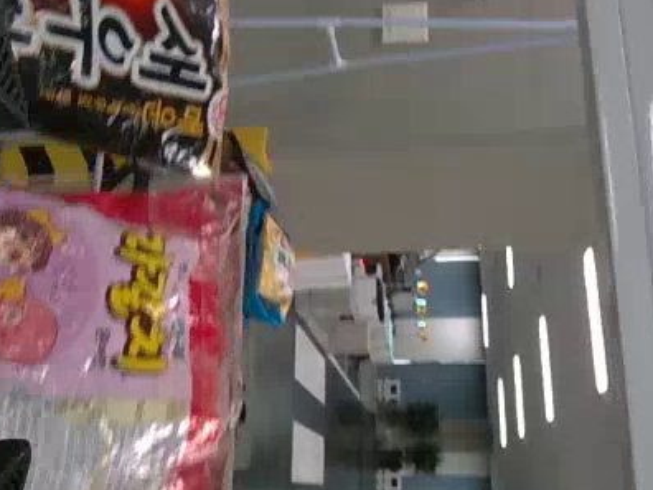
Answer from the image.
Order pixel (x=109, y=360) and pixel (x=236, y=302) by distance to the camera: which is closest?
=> pixel (x=109, y=360)
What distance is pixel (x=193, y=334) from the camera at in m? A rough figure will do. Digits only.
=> 0.28
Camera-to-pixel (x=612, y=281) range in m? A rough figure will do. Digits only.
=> 0.28
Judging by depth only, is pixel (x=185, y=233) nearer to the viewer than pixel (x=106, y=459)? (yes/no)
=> no
